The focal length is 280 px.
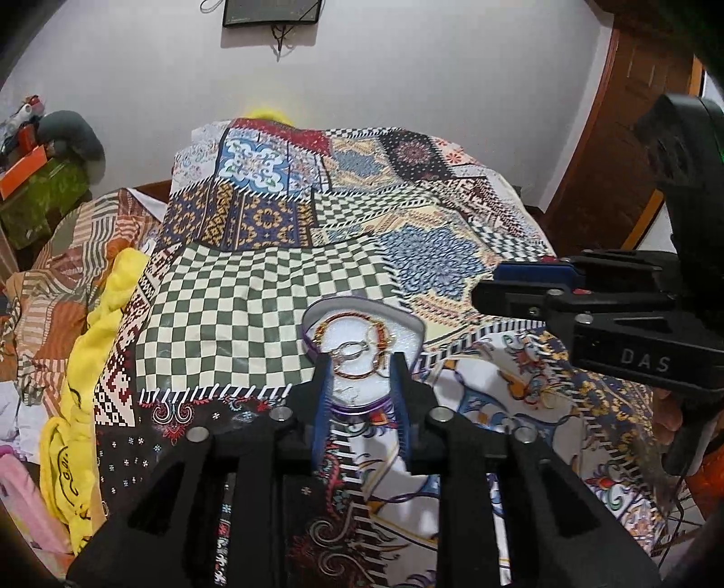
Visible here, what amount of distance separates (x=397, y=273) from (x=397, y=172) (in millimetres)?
412

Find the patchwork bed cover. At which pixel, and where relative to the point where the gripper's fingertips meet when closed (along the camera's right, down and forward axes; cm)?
[254, 308], offset (-10.1, -1.9, 11.5)

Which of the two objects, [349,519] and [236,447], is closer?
[236,447]

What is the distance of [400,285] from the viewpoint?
0.29 meters

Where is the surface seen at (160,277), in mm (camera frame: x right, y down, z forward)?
(-244, -17, 270)

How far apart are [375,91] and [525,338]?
1.29 m

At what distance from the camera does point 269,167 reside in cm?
42.4

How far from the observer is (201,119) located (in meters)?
0.92

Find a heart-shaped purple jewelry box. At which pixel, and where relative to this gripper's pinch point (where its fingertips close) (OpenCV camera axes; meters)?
[410,324], offset (0.039, -0.008, 0.094)

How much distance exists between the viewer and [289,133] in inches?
21.73

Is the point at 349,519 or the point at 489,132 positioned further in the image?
the point at 489,132

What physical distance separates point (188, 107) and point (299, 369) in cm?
130.7

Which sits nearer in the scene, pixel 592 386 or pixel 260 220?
pixel 592 386

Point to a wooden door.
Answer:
(629, 136)

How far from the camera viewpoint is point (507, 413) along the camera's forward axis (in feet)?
0.56

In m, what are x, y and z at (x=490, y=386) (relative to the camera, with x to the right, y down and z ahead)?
(0.096, 0.072, 0.186)

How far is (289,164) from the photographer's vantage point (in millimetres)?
450

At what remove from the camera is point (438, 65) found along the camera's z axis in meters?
0.99

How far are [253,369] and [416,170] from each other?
0.58 m

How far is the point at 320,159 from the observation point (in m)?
0.54
